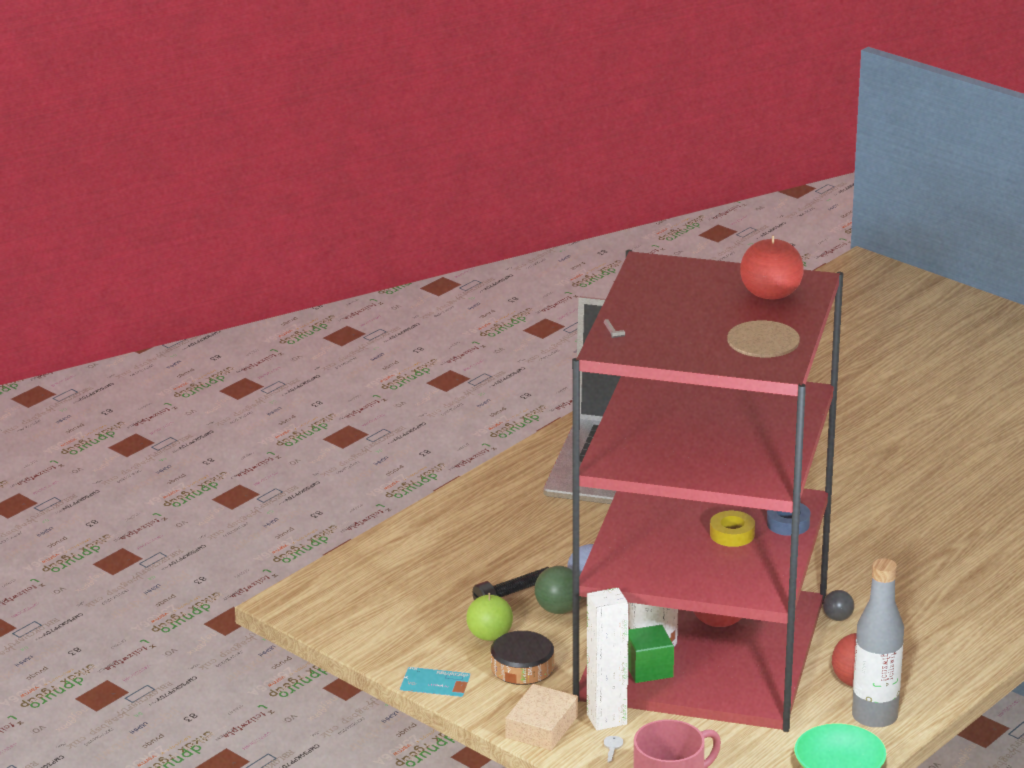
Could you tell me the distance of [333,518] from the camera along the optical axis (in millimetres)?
5521

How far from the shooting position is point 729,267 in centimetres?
364.8

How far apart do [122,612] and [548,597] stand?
1.618 metres

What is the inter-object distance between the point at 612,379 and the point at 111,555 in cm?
151.0

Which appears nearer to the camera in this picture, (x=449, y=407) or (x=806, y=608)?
(x=806, y=608)

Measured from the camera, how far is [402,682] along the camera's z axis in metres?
3.725

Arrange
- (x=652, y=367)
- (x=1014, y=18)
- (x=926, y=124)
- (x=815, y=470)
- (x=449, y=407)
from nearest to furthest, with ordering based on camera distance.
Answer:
1. (x=652, y=367)
2. (x=815, y=470)
3. (x=926, y=124)
4. (x=449, y=407)
5. (x=1014, y=18)

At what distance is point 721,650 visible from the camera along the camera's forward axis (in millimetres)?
3756

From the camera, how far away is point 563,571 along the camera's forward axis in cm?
383.6

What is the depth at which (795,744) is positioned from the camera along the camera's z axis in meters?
3.553

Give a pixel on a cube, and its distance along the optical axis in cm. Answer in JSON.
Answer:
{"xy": [650, 654], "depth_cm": 367.4}

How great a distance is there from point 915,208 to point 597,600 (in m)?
1.423

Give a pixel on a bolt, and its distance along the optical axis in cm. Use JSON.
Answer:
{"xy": [506, 585], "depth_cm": 388.0}

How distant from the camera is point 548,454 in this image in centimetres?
423.9

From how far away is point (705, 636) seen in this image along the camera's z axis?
378.5cm

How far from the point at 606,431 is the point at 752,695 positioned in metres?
0.400

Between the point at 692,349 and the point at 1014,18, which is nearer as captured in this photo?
the point at 692,349

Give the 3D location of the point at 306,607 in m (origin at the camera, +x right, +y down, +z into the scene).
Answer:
(-0.285, 0.310, 3.884)

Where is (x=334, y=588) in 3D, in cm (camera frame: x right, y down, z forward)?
(-24.9, 28.6, 392.5)
